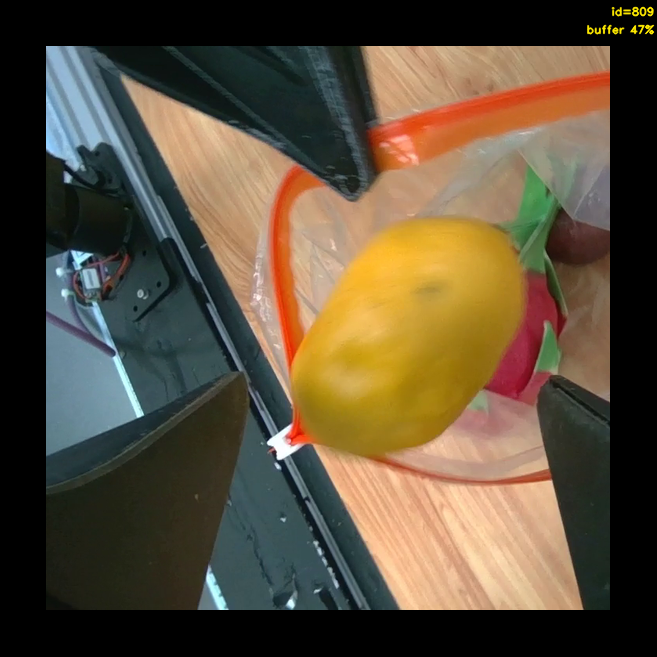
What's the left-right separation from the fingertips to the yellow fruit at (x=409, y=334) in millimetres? 5 right
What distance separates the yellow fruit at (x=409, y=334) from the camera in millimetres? 138
